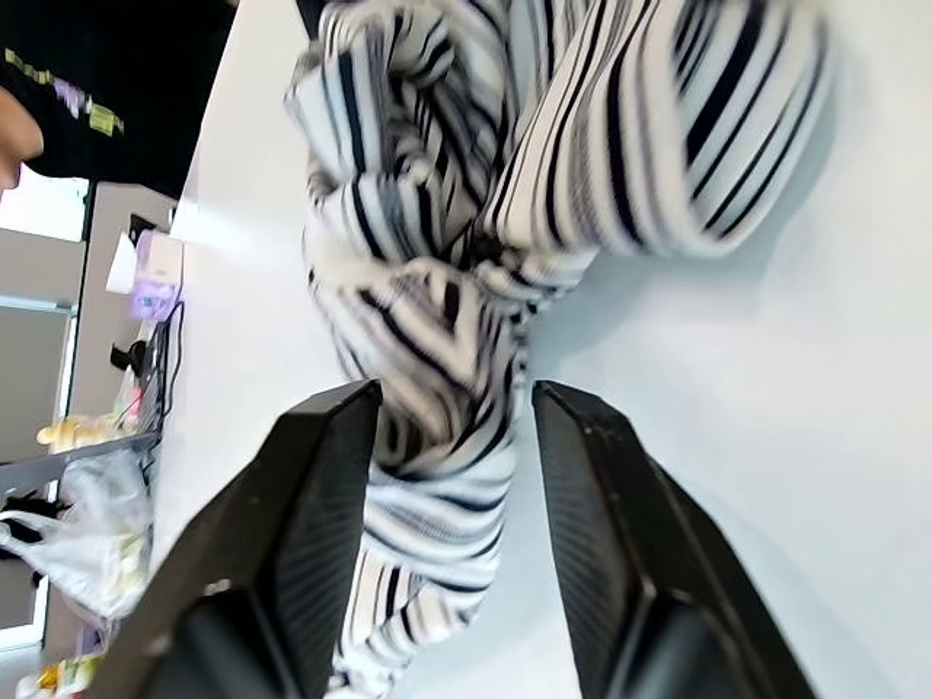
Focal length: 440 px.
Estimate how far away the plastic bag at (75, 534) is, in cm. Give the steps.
True span ≈ 21.5 cm
Edge pixels: (75, 462), (75, 600)
Span in pixels = 600 − 462 = 138 px
Distance from the camera = focal length × true span ÷ span in pixels = 440 × 21.5 ÷ 138 = 68.6 cm
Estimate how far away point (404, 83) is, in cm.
13.1
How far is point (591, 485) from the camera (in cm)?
6.5
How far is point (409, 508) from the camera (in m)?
0.104
